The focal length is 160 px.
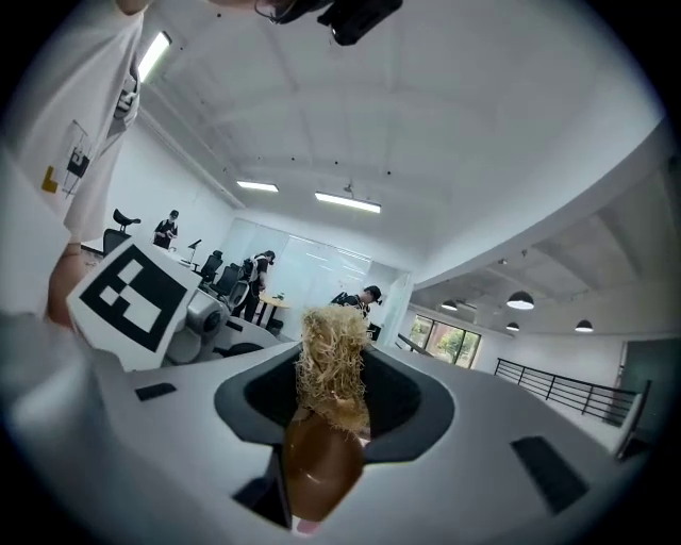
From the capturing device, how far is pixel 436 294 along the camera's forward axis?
549.1 cm

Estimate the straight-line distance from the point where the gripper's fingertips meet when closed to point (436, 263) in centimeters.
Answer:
297.4

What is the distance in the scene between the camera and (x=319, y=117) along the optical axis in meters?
2.05

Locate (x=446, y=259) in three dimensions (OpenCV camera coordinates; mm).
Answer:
(1663, -116, 2173)

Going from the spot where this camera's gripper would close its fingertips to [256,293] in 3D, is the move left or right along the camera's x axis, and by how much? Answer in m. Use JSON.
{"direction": "left", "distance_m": 1.337}

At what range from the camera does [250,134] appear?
2.70m

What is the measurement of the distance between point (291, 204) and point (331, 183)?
4.818 ft

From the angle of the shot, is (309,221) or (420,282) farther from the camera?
(309,221)

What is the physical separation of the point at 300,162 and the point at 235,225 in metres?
2.85

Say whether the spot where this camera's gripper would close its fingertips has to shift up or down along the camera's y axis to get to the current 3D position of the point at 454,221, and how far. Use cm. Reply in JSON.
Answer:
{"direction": "up", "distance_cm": 75.0}

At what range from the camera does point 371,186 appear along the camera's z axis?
314.6 centimetres

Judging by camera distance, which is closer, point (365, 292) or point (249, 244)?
point (365, 292)

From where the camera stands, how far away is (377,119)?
1812 millimetres

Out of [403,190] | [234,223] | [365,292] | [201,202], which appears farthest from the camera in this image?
[234,223]

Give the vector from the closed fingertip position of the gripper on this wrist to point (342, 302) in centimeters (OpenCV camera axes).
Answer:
(7.3, 42.8, 200.2)

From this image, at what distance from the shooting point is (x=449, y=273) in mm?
2064

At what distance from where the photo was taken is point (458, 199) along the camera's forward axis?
2.12 m

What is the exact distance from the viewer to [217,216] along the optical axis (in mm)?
3970

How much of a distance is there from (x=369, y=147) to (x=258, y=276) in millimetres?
2868

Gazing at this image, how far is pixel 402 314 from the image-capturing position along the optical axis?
328.3 cm

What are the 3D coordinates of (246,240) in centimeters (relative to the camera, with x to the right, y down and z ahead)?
(-262.1, -77.3, 425.8)

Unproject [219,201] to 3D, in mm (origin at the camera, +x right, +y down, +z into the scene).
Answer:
(-3426, -1901, 3898)

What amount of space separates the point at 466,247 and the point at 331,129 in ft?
8.97

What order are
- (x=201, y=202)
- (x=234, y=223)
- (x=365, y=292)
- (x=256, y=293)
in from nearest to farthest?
(x=365, y=292), (x=256, y=293), (x=201, y=202), (x=234, y=223)

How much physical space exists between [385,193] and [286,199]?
9.102ft

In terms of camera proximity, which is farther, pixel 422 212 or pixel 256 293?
pixel 422 212

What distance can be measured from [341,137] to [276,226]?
9.201ft
